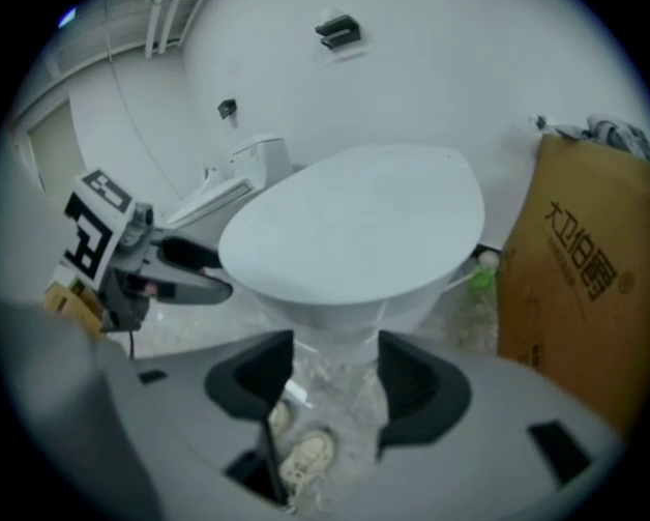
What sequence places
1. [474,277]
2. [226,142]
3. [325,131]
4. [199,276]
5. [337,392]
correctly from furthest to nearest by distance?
1. [226,142]
2. [325,131]
3. [474,277]
4. [337,392]
5. [199,276]

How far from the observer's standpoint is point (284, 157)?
75.5 centimetres

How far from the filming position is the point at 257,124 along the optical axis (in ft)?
2.967

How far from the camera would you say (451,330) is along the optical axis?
431 mm

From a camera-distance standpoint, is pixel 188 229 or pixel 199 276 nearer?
pixel 199 276

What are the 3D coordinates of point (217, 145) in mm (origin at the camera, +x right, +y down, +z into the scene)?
(-1283, -1345, 1372)

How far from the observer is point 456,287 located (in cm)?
53.9

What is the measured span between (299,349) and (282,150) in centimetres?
95.3

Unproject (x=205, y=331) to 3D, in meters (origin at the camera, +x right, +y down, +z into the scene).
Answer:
(-0.566, 0.340, 0.601)

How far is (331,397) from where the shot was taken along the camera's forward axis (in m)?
0.383

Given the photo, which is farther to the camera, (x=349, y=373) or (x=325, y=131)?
(x=325, y=131)

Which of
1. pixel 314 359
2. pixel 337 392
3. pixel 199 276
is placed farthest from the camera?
pixel 314 359

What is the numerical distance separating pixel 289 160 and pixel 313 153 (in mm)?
166

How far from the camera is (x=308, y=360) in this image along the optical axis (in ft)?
1.560

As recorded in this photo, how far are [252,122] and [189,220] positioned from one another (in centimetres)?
98.9

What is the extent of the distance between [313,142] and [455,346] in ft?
3.909

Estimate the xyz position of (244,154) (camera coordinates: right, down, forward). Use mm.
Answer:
(-480, -619, 754)

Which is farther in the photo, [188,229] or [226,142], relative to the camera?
[226,142]

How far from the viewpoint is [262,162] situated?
693 millimetres

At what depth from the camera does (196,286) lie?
12.4 cm

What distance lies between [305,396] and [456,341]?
0.530m

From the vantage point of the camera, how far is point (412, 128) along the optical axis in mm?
474

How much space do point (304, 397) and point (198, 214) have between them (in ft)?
2.618
